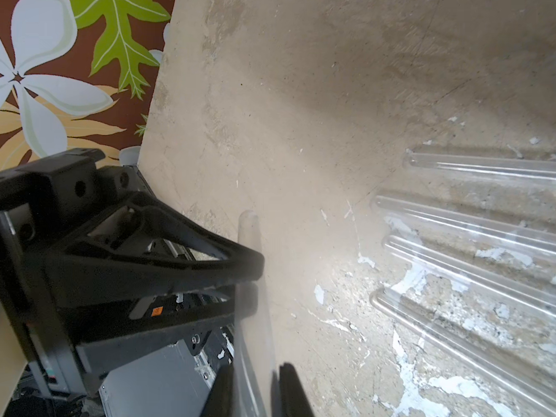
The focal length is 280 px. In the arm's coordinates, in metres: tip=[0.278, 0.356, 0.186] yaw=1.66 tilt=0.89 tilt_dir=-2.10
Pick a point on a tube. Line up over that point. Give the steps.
Tube: pixel (478, 357)
Spot straight below the gripper: (416, 292)
Gap right in the picture: about 0.038 m
Gap up in the picture: about -0.036 m
Picture right, in the arm's axes = (cos(yaw), sin(yaw)) = (cos(1.66), sin(1.66)) = (-0.089, 0.996)
Picture up, in the arm's axes = (-sin(yaw), cos(yaw)) = (-0.996, -0.089)
Move = gap right * picture right + gap up * picture up = 0.038 * (-0.089, 0.996) + (-0.036) * (-0.996, -0.089) = (0.032, 0.041) m
New position = tip + move = (0.278, 0.356) + (0.032, 0.041) = (0.310, 0.397) m
Distance to move = sqrt(0.032^2 + 0.041^2) = 0.052 m
Lined up before moving (within 0.02 m)? 0.052 >= 0.02, so no
